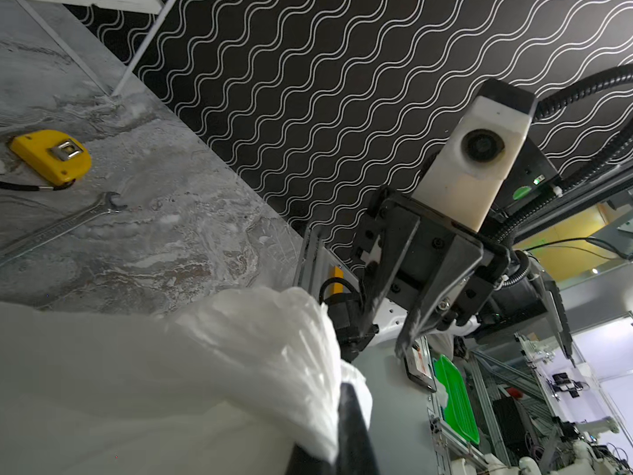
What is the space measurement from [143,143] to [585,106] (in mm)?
765

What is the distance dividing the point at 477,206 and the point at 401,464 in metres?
0.60

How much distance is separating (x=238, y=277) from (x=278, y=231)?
0.17m

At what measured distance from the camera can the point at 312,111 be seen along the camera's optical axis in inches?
22.86

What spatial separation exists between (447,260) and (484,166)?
54 millimetres

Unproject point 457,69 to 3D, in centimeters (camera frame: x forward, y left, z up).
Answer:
(49.4, -24.6, 27.4)

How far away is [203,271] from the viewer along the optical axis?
0.46 m

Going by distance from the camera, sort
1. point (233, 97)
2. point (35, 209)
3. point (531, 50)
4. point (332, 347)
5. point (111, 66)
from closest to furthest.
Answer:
1. point (332, 347)
2. point (35, 209)
3. point (531, 50)
4. point (111, 66)
5. point (233, 97)

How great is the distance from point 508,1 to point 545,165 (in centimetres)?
38.0

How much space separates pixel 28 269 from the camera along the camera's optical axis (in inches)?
12.11

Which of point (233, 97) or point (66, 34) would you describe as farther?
point (233, 97)

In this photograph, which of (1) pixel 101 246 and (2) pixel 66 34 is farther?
(2) pixel 66 34

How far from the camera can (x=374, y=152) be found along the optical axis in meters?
0.60

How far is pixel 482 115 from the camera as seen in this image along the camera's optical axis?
147mm

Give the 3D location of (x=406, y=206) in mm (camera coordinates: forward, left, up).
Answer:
(195, -61, 20)

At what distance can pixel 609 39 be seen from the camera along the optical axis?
43.5 cm

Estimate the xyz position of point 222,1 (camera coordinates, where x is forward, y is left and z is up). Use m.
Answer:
(0.502, 0.155, 0.370)

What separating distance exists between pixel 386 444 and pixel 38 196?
653 mm

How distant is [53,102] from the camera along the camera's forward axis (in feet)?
1.33

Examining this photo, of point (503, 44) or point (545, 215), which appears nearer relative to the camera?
point (503, 44)

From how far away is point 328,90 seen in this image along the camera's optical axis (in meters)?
0.55

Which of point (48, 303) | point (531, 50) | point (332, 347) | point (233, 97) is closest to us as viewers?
point (332, 347)

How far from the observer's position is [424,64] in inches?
19.64
